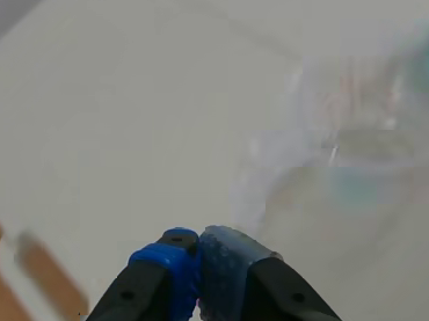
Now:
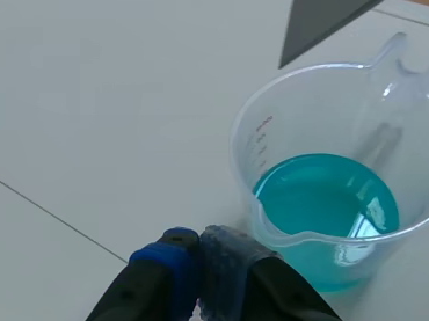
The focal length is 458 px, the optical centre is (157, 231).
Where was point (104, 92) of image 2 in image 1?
out of view
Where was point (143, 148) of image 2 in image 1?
out of view
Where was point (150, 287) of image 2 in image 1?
on the gripper
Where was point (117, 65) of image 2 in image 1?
out of view
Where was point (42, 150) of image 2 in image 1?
out of view
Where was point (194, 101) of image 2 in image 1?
out of view
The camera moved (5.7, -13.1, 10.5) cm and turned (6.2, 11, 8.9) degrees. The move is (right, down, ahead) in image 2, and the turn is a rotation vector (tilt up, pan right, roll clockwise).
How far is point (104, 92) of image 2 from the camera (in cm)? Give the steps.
In image 1: out of view, so can't triangulate
Depth ≈ 34.9 cm
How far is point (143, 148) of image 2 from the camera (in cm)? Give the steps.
In image 1: out of view, so can't triangulate
Depth ≈ 31.9 cm
